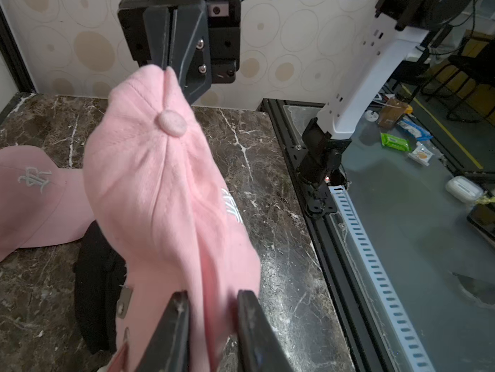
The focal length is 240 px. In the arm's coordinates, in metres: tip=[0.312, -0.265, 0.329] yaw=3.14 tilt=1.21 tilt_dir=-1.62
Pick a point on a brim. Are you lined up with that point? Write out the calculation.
Brim: pixel (63, 227)
Going straight down, the gripper lands at: (212, 300)
Error right in the image: about -0.228 m
Error up in the image: about 0.181 m
Image right, in the arm's axes = (cos(yaw), sin(yaw)) = (cos(3.14), sin(3.14)) = (-1.000, 0.002)
Image up, in the arm's axes = (-sin(yaw), cos(yaw)) = (-0.002, -1.000)
Move = error right * image right + error up * image up = -0.228 * (-1.000, 0.002) + 0.181 * (-0.002, -1.000) = (0.228, -0.181) m
Goal = tip + move = (0.312, -0.265) + (0.228, -0.181) = (0.540, -0.446) m
Distance to move = sqrt(0.228^2 + (-0.181)^2) = 0.291 m
Lined up (within 0.02 m)? 0.291 >= 0.02, so no
